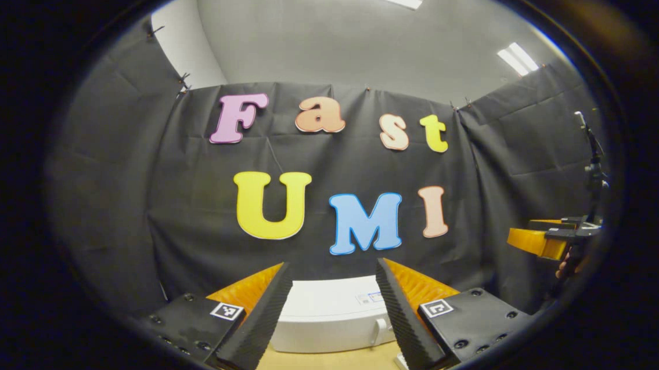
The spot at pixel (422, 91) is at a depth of 216.3 cm.
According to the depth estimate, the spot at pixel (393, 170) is 90.4 cm from the camera.
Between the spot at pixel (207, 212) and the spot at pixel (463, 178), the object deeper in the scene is the spot at pixel (463, 178).
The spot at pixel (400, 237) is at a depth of 82.3 cm.
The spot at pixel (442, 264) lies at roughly 79.6 cm from the camera.
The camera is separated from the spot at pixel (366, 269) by 76.2 cm.
